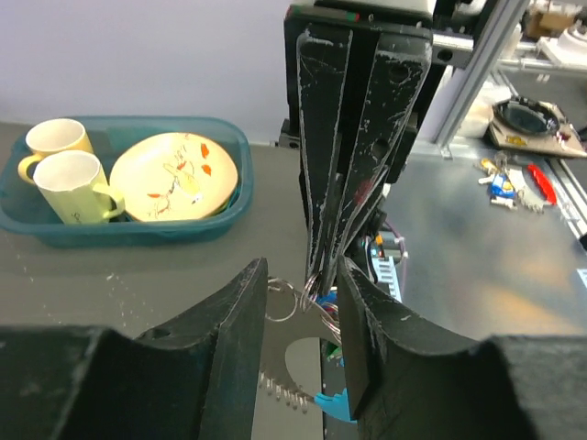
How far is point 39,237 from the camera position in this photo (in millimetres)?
550

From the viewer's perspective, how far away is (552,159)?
0.832 m

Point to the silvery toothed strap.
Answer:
(276, 362)

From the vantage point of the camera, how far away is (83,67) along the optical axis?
0.678 meters

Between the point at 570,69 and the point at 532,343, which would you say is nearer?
the point at 532,343

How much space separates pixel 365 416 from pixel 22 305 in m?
0.573

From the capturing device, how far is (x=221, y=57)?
26.11 inches

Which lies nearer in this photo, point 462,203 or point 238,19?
point 238,19

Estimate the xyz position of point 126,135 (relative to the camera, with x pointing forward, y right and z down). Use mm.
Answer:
(636, -308, -153)

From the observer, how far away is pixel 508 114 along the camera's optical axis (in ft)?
2.738

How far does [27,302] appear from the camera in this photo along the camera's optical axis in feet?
1.605

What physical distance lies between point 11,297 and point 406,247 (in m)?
0.604

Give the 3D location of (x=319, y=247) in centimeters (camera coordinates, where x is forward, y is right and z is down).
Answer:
(17.6, 1.0, 1.3)

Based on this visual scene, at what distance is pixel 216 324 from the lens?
8.0 centimetres

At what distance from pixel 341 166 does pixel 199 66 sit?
609 mm

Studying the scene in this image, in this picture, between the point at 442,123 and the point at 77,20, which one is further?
the point at 442,123

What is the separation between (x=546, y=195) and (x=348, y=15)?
779mm

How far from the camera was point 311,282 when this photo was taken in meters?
0.179

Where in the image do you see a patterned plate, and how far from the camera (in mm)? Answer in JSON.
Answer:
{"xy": [175, 177], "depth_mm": 614}

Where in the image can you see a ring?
(282, 299)
